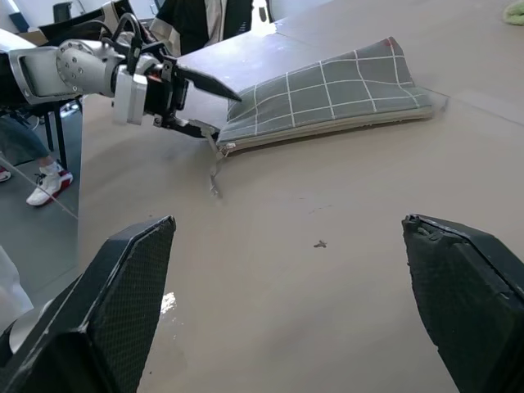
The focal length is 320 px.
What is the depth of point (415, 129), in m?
0.276
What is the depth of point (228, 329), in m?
0.182
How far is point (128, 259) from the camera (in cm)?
6.9
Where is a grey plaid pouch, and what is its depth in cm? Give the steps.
Position in the image: (361, 88)
Opposite edges: (228, 107), (410, 77)
Span in pixels = sqrt((410 - 228)**2 + (107 - 77)**2) = 184 px
Physical span ~ 19.3 cm
Distance = focal length * physical span / span in pixels = 320 * 19.3 / 184 = 33.6 cm
